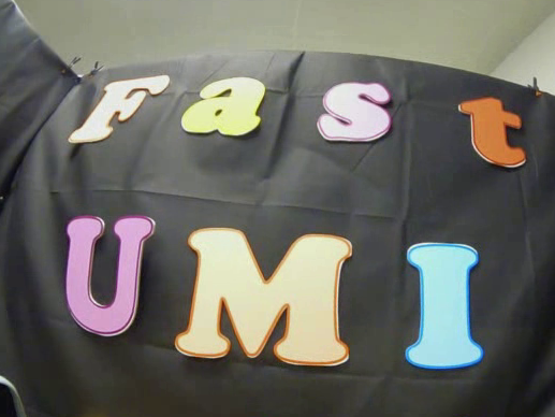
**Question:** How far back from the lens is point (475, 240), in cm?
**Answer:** 33.7 centimeters

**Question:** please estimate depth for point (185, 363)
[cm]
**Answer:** 31.4 centimeters

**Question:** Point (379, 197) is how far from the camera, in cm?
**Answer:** 37.3 centimeters

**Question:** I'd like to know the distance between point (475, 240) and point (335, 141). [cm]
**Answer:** 21.5 centimeters

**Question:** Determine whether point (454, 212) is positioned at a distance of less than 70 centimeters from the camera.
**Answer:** yes

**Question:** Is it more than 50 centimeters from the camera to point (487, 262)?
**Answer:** no

